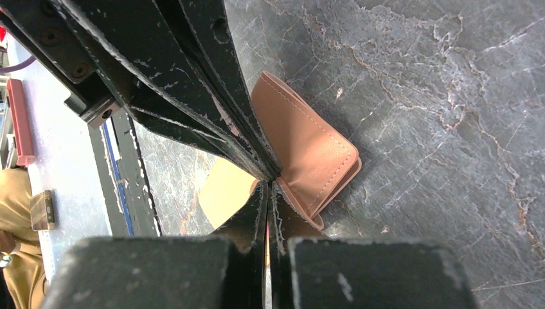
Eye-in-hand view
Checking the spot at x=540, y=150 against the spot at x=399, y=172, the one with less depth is the spot at x=540, y=150.
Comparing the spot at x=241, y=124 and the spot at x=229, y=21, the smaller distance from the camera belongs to the spot at x=241, y=124.
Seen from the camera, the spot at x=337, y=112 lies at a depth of 147 mm.
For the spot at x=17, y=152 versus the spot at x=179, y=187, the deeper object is the spot at x=17, y=152.
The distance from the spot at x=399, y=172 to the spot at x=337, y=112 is 43 mm.
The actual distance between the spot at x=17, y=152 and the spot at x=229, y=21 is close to 684 mm.
